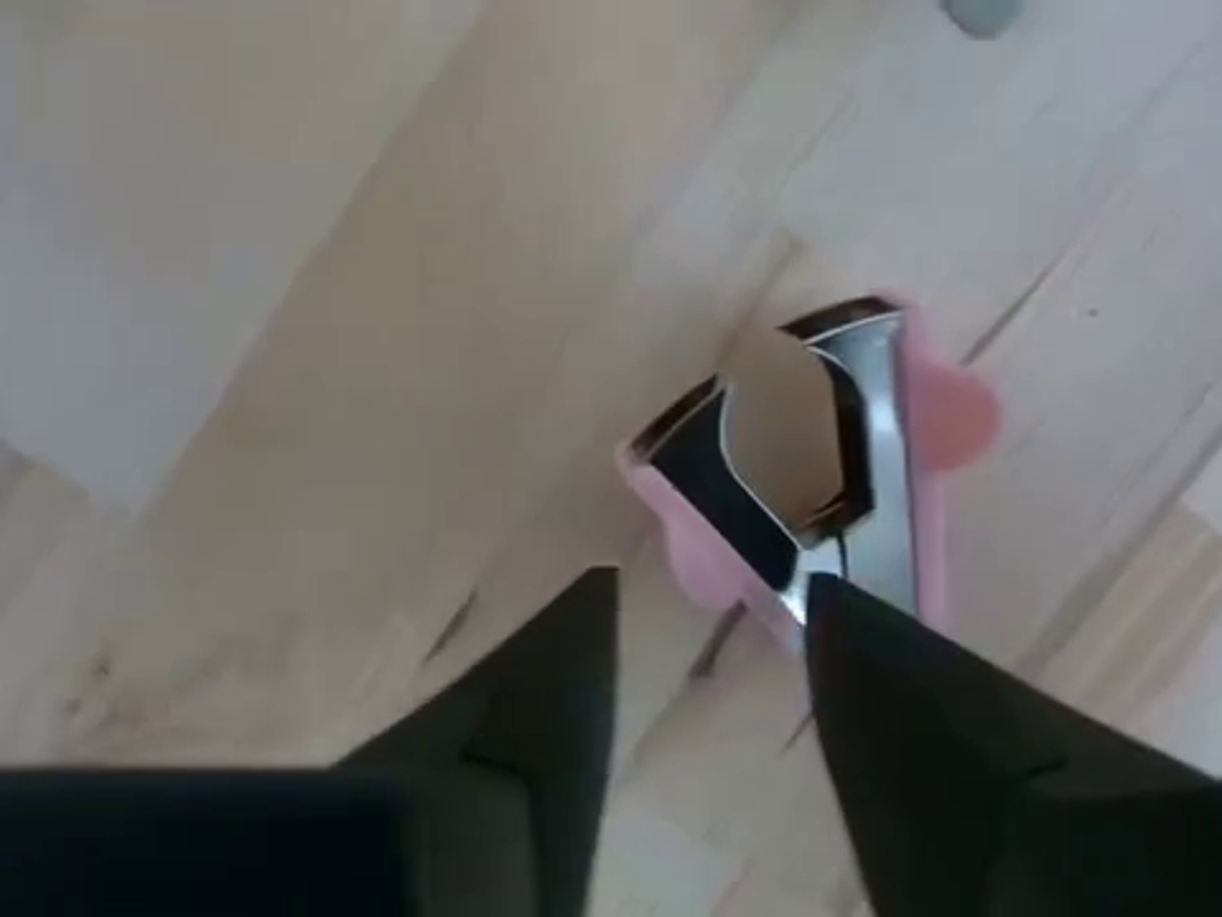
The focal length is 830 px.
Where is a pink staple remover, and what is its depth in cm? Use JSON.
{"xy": [920, 411], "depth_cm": 11.2}
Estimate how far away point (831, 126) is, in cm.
11.5
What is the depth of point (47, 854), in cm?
3.6
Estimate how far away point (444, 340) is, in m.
0.11
